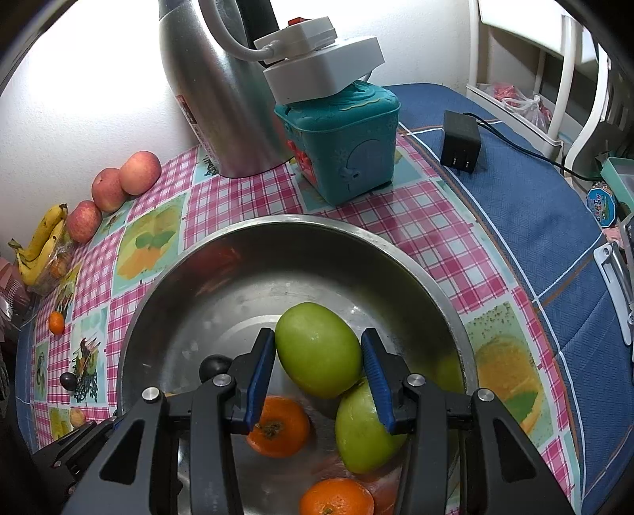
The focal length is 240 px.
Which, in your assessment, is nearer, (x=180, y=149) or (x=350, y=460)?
(x=350, y=460)

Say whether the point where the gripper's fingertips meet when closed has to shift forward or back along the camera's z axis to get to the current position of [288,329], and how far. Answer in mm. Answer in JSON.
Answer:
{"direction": "back", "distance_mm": 21}

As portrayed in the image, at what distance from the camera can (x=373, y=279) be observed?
0.472ft

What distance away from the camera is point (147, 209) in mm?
271

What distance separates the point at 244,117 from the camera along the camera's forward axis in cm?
19.4

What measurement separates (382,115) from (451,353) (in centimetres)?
15.2

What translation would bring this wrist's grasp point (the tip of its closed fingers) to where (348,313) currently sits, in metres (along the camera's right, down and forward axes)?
(0.020, -0.010, 0.024)

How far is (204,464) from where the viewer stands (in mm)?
40

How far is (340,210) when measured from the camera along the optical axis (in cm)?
19.9

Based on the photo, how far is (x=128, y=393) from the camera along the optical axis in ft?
0.411

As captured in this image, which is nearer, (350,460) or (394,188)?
(350,460)

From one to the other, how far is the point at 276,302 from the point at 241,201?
118 mm

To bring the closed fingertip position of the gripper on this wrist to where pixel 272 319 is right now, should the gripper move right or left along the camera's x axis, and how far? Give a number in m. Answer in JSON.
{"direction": "left", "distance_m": 0.031}

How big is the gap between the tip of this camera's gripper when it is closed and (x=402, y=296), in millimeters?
53

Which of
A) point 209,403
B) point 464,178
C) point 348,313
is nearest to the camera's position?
point 209,403

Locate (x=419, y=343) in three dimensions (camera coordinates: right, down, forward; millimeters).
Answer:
(59, 40, 125)

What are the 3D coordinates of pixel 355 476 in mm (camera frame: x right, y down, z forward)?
(23, 120, 104)

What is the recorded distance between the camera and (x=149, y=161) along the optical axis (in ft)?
0.913

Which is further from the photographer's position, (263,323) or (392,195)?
(392,195)

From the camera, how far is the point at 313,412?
13.0 centimetres

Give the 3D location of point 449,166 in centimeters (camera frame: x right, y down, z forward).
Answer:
(13.4, -10.7, 20.1)

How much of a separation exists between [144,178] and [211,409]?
0.369 metres

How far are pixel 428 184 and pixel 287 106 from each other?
14.0cm

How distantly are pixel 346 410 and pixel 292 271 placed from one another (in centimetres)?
10.0

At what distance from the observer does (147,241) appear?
0.771 feet

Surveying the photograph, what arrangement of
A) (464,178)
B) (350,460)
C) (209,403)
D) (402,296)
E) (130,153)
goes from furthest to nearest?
(130,153) → (464,178) → (402,296) → (350,460) → (209,403)

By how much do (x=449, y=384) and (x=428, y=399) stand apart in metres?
0.054
